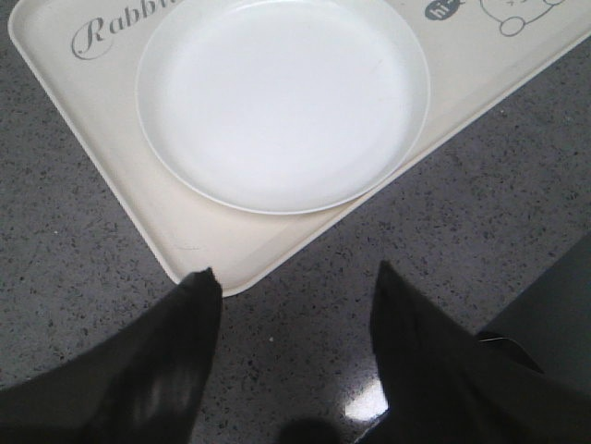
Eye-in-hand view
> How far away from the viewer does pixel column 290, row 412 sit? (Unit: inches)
About 9.3 inches.
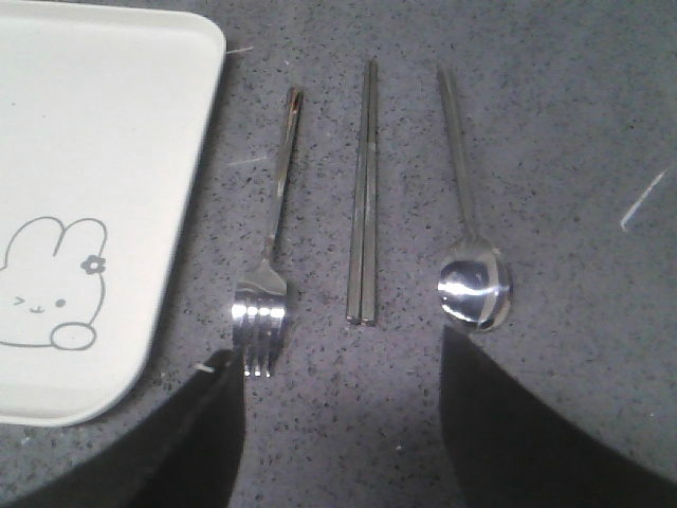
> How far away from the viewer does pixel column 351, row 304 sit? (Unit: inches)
About 10.0 inches.
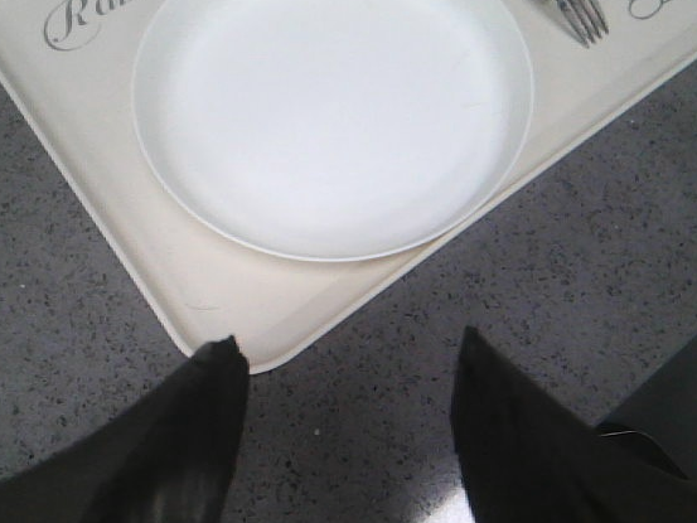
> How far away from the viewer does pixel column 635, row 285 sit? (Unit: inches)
About 10.9 inches.
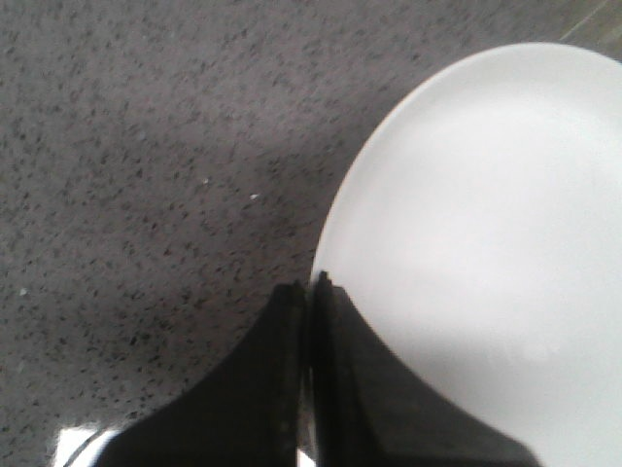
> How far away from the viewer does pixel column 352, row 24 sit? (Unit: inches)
About 10.0 inches.
